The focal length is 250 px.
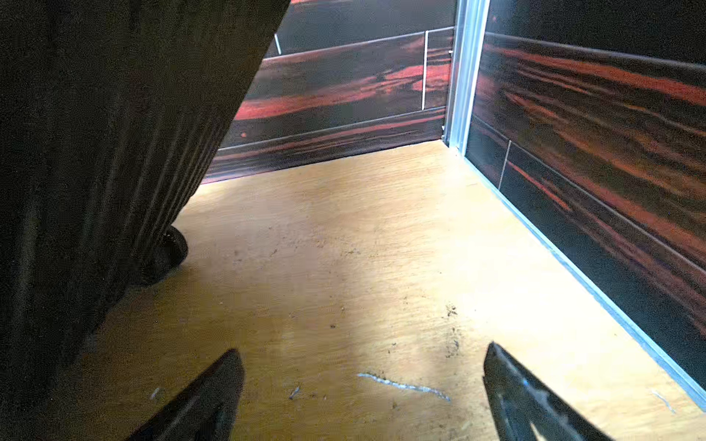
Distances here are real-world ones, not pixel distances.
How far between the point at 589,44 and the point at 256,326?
38.9 cm

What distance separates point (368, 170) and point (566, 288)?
0.914ft

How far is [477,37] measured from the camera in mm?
372

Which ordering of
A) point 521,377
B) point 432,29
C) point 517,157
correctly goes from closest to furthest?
point 521,377 → point 517,157 → point 432,29

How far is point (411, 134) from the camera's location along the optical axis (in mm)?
470

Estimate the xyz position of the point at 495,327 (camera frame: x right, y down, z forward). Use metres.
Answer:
(0.114, 0.081, 0.197)

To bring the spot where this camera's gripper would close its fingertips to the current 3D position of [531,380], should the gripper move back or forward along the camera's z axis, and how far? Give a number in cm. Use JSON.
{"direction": "back", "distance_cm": 2.1}

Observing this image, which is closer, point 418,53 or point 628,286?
point 628,286

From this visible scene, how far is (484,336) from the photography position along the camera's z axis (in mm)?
194

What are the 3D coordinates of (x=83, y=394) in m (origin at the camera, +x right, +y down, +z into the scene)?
(-0.213, 0.128, 0.194)

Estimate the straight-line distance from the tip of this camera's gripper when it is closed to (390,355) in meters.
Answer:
0.110

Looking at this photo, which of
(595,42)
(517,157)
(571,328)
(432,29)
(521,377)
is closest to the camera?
(521,377)

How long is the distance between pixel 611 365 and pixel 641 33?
234 mm

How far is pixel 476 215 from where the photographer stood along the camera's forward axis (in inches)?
11.72

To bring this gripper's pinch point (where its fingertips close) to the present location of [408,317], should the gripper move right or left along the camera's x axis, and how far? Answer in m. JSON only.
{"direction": "right", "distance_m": 0.047}

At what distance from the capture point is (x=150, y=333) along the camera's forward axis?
226 millimetres

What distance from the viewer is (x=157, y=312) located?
24.3 cm

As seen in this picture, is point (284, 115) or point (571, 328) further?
point (284, 115)

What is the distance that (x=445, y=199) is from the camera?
0.326 metres

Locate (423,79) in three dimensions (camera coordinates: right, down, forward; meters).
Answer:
(0.120, -0.221, 0.419)

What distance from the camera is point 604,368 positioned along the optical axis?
0.556 ft

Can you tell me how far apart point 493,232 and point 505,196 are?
0.474 ft

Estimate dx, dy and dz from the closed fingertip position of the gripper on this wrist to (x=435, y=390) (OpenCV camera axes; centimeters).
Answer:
(5.6, 5.9, 7.6)

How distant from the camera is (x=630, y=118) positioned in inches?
8.16

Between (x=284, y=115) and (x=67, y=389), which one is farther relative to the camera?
(x=284, y=115)

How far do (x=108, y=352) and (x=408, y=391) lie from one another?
258 millimetres

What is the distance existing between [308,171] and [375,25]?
22.7cm
